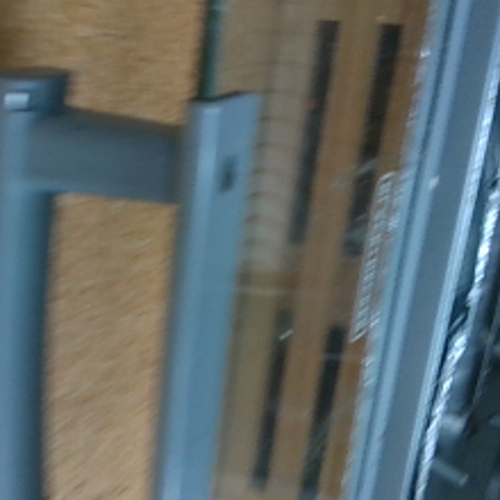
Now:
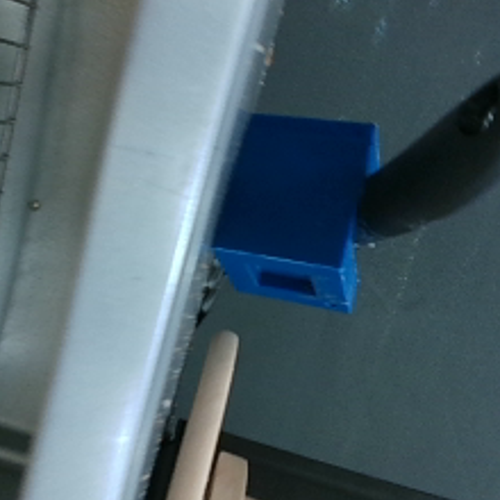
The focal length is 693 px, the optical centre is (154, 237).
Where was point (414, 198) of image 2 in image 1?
out of view
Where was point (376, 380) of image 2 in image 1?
out of view
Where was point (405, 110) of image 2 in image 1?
out of view
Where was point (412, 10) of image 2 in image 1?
out of view
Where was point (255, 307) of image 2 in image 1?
out of view
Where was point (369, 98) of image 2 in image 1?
out of view
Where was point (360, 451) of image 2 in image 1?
out of view
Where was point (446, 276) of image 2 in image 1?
out of view
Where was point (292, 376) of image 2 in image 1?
out of view
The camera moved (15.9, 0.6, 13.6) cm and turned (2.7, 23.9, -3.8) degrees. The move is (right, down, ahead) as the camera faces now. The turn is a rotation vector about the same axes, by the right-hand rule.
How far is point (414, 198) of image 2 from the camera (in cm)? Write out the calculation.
In image 1: out of view, so can't triangulate
Depth ≈ 17.9 cm
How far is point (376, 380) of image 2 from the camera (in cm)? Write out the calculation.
In image 1: out of view, so can't triangulate
Depth ≈ 48.2 cm
